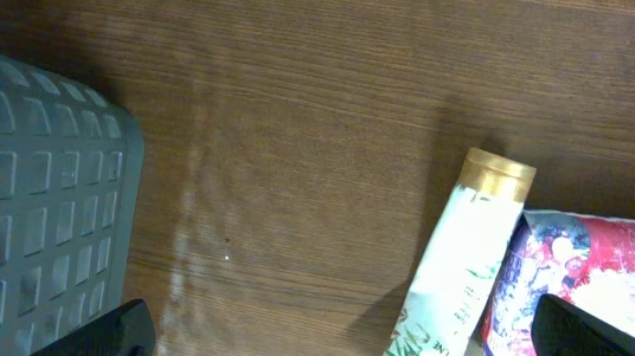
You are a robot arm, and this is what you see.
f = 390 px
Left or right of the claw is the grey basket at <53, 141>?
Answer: left
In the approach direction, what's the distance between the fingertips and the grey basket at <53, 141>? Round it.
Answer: 14 cm
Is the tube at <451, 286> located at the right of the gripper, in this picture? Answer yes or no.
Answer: yes
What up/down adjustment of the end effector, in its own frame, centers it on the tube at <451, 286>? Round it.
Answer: down 12 cm
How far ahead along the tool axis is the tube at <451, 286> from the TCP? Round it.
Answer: 15 cm
